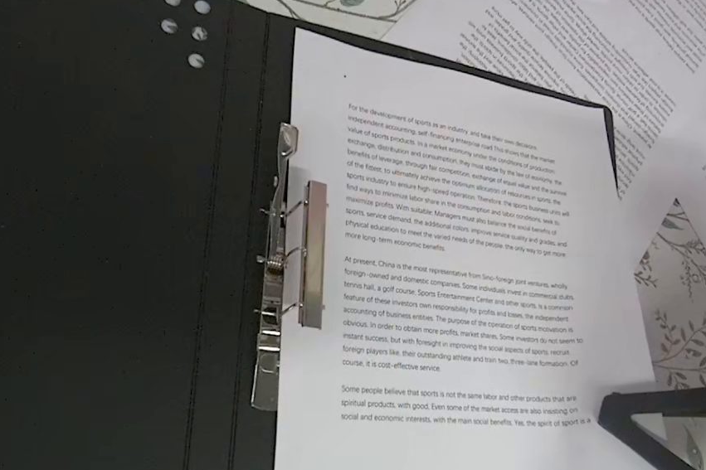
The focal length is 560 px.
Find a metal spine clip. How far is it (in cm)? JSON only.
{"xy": [312, 235], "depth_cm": 27.4}
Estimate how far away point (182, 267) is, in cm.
26.5
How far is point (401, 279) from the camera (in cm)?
30.1
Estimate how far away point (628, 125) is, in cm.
38.0
